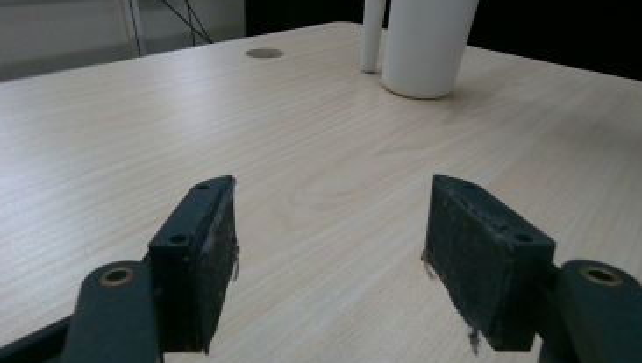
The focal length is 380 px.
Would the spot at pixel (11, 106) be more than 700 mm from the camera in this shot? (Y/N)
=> N
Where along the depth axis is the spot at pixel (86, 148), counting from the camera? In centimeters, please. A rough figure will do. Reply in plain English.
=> Seen from the camera, the spot at pixel (86, 148) lies at a depth of 25 cm.
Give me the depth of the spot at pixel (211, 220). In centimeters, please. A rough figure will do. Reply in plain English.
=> Measured from the camera, the spot at pixel (211, 220) is 8 cm away.
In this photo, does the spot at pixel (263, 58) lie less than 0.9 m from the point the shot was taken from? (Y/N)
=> Y
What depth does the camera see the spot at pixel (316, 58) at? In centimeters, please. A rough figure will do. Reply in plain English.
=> The spot at pixel (316, 58) appears at a camera distance of 46 cm.
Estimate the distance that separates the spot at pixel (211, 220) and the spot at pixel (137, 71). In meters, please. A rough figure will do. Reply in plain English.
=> The direct distance between the spot at pixel (211, 220) and the spot at pixel (137, 71) works out to 0.37 m.
